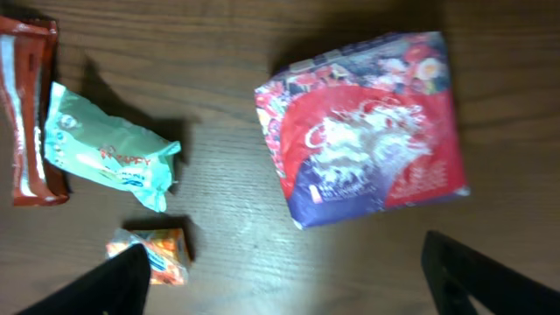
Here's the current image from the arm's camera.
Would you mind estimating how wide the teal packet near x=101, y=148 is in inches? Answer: That'd be about 2.3 inches.
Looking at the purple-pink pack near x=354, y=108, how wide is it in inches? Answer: The purple-pink pack near x=354, y=108: about 5.1 inches.
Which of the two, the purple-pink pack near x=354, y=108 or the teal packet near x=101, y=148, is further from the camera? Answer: The teal packet is farther.
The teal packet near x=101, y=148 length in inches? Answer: Estimated 4.3 inches.
